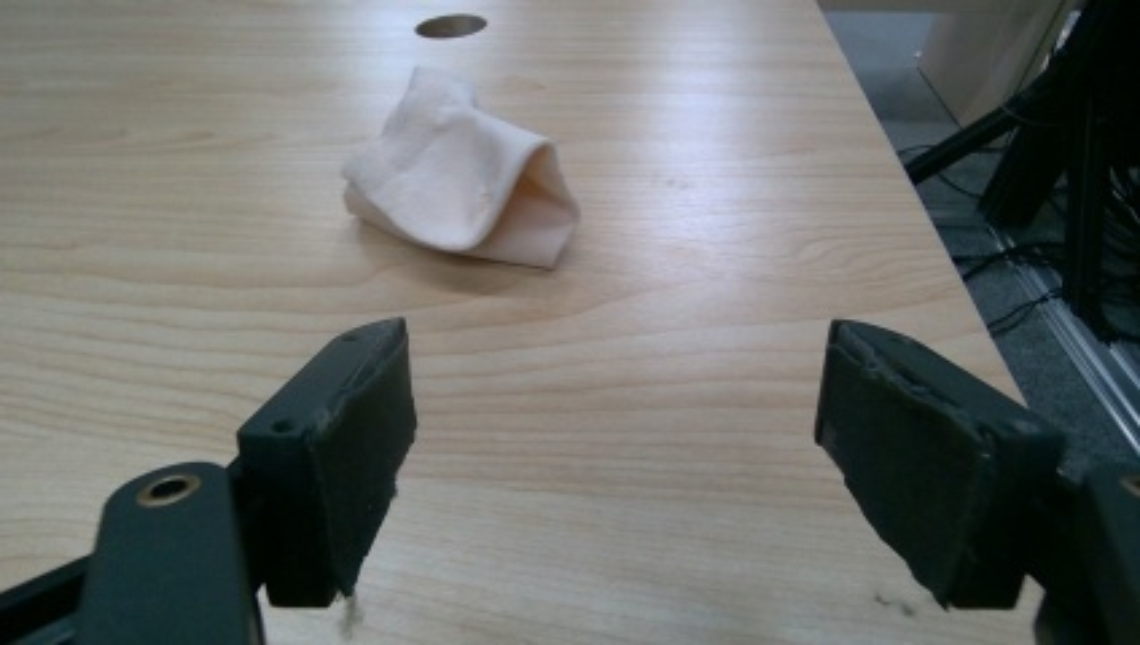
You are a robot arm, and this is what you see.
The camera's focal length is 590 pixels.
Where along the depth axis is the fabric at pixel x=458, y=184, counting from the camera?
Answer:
20.5 centimetres
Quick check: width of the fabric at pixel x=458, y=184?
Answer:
4.9 centimetres
